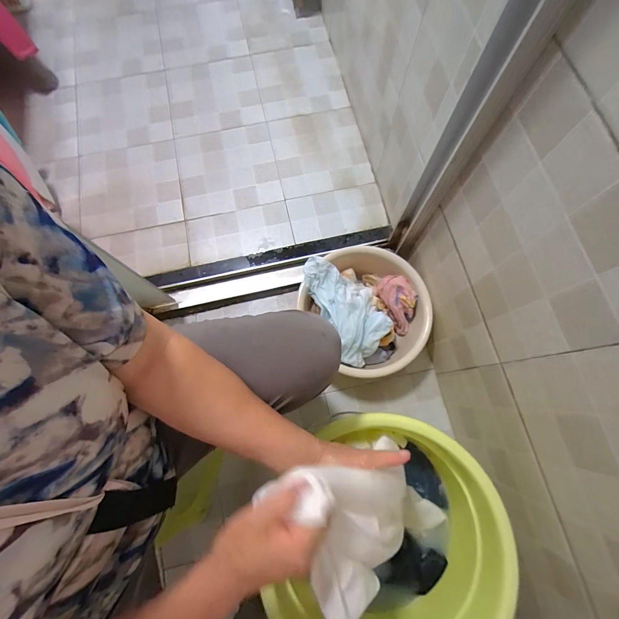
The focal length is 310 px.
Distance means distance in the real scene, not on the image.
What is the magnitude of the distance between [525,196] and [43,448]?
1.844 ft

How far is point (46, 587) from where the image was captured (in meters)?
0.21

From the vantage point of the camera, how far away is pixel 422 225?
68.6cm

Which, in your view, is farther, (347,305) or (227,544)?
(347,305)

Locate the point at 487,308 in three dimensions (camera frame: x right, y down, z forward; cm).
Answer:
(30.9, -0.2, 53.7)

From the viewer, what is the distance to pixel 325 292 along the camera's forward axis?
29.57 inches

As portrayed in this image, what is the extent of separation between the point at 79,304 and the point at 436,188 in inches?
23.84

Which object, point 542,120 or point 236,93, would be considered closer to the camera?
point 542,120

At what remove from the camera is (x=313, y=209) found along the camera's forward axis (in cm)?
92.0

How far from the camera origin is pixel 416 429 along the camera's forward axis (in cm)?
47.9

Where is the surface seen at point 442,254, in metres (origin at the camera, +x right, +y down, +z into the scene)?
(0.279, -0.115, 0.648)

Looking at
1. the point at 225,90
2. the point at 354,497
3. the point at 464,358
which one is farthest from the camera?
the point at 225,90

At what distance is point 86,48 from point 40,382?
1.37 metres

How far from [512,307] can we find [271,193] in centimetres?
71.6

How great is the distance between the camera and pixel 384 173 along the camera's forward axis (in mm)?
881

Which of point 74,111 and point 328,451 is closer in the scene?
point 328,451

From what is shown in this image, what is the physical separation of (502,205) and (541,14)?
0.680ft

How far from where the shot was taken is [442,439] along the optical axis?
47.2 centimetres

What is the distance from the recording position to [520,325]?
0.46m

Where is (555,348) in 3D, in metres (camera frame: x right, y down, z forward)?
(0.328, 0.052, 0.412)

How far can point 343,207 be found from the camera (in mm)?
924

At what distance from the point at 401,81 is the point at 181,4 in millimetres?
913

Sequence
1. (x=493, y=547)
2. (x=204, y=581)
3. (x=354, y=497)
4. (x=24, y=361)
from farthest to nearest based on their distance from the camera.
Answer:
(x=493, y=547) → (x=354, y=497) → (x=204, y=581) → (x=24, y=361)
